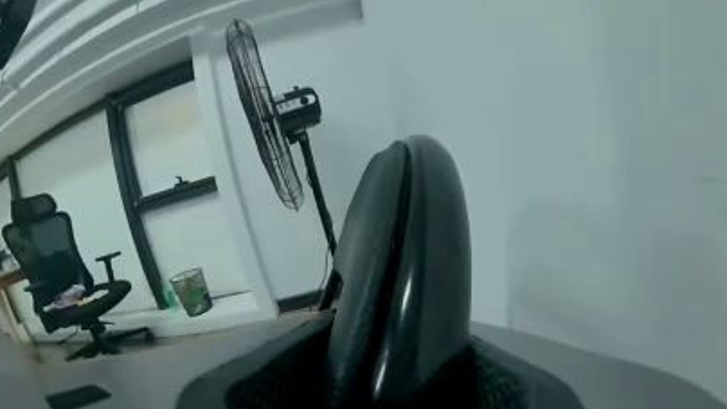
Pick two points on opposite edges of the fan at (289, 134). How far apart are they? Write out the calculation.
Actual span ≈ 24.3 cm
Endpoints: (258, 146), (316, 125)
Span in pixels = √((316 − 258)² + (146 − 125)²) = 62 px
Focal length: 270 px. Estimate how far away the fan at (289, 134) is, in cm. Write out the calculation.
Distance from the camera = focal length × actual span / span in pixels = 270 × 24.3 / 62 = 105.8 cm
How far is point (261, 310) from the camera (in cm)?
146.8
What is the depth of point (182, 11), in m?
1.27
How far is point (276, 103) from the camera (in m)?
0.97
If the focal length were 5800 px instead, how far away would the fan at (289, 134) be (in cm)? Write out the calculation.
Distance from the camera = focal length × actual span / span in pixels = 5800 × 24.3 / 62 = 2273.2 cm
